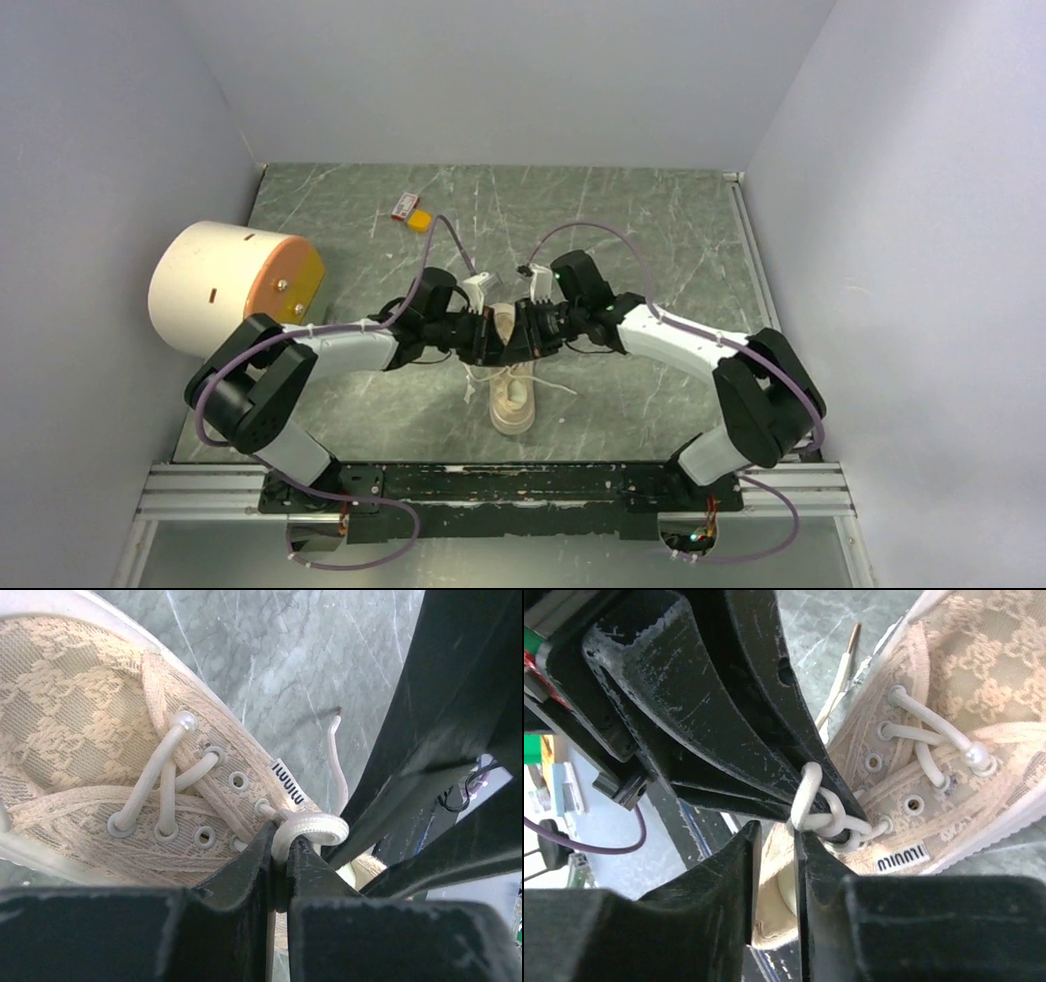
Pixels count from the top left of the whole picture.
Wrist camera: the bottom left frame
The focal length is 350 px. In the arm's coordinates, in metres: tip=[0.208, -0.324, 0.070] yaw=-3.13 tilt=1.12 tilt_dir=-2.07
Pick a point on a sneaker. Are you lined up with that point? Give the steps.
Sneaker: at (53, 704)
Where the gripper would land if lowered vertically: (285, 829)
Error right in the picture ≈ -0.079 m
Error up in the picture ≈ 0.043 m
Picture right, in the arm's axes = (cos(yaw), sin(yaw)) = (cos(-3.13), sin(-3.13)) = (-1.000, -0.012)
Picture up, in the arm's axes = (-sin(yaw), cos(yaw)) = (0.012, -1.000)
Move = error right * picture right + error up * picture up = -0.079 * (-1.000, -0.012) + 0.043 * (0.012, -1.000) = (0.080, -0.042) m
New position = tip + move = (0.208, -0.324) + (0.080, -0.042) = (0.288, -0.366) m
Distance to move = sqrt(0.080^2 + (-0.042)^2) = 0.090 m
Lined up (within 0.02 m)? 0.090 >= 0.02, so no
